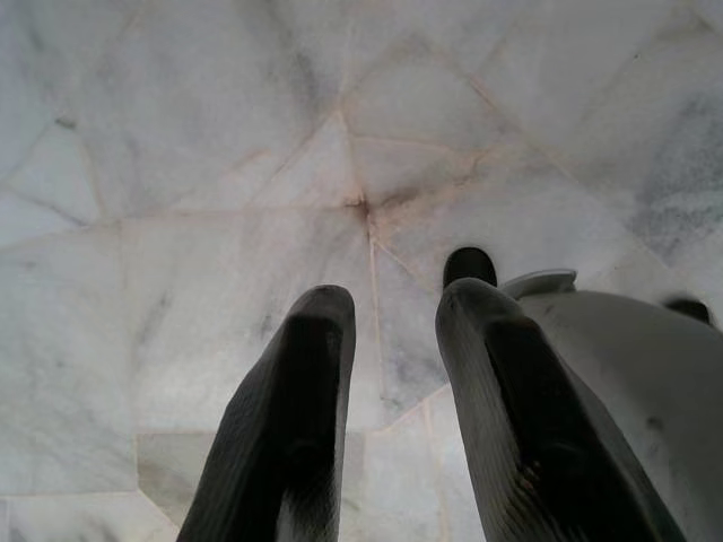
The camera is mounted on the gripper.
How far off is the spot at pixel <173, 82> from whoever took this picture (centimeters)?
The spot at pixel <173, 82> sits about 69.4 cm away.
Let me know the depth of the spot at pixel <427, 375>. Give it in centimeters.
I'd say 65.5 cm.
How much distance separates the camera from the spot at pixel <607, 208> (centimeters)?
The camera is 62.3 cm from the spot at pixel <607, 208>.
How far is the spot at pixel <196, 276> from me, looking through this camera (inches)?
27.5 in, roughly.
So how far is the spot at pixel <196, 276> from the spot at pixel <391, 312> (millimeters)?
My estimate is 302 mm.
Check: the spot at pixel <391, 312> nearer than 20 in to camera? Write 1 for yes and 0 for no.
0
